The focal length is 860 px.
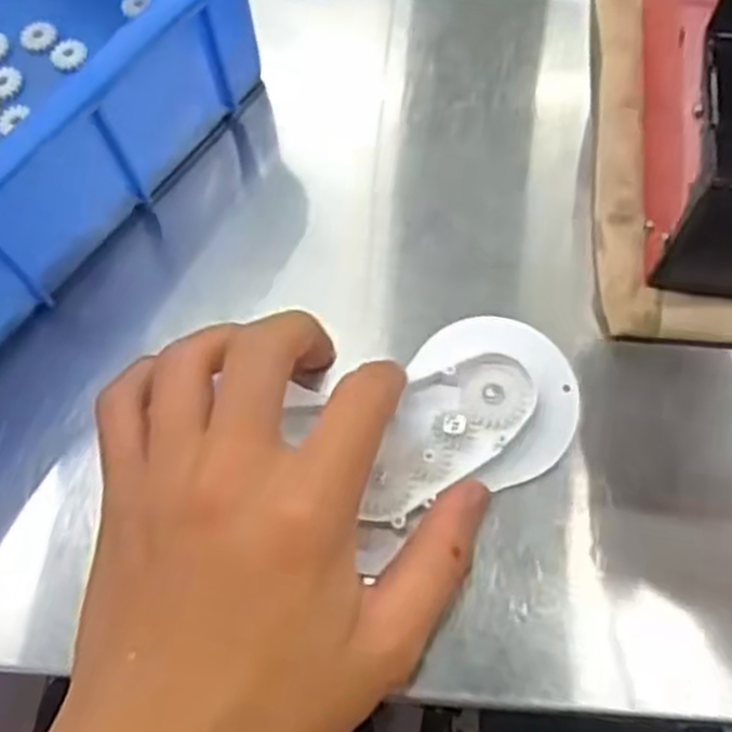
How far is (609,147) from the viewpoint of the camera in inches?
13.41

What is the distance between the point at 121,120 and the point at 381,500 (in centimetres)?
16.0

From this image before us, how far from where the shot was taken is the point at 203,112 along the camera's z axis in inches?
13.76

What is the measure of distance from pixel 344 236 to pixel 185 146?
0.226 metres

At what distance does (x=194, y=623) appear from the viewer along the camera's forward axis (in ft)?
0.826

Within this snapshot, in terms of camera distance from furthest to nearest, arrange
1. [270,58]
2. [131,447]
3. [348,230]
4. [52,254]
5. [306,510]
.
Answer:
[348,230] > [270,58] > [52,254] > [131,447] > [306,510]

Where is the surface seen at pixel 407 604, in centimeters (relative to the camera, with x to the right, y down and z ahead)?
(1.3, 7.2, 27.3)

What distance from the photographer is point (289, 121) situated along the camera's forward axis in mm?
530

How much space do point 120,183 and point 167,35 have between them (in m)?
0.063

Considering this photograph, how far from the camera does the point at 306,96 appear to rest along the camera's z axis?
0.524 metres

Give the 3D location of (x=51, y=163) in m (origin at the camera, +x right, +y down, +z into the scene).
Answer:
(-0.103, -0.066, 0.281)

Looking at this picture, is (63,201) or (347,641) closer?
(347,641)

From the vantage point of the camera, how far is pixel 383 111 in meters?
0.544

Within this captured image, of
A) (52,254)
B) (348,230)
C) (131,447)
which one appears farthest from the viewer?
(348,230)

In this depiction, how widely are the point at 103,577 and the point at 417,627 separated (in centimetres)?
9.9

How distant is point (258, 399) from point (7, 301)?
0.110 meters

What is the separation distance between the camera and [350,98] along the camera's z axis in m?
0.537

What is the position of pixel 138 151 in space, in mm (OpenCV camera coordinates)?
(-86, -81, 324)

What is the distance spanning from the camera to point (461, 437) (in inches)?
12.24

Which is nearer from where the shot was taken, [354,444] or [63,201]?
[354,444]

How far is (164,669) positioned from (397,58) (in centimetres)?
39.8

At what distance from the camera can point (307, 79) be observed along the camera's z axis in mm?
521

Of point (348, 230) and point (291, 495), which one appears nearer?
point (291, 495)
